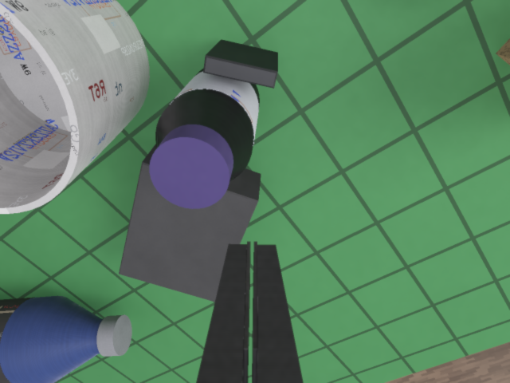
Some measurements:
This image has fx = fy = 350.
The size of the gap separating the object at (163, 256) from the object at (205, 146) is 1.7 cm.
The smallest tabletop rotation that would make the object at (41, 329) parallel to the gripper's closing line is 10°.
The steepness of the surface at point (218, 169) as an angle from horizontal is 0°.
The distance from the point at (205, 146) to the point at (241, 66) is 5.0 cm.
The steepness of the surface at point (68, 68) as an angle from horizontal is 90°.
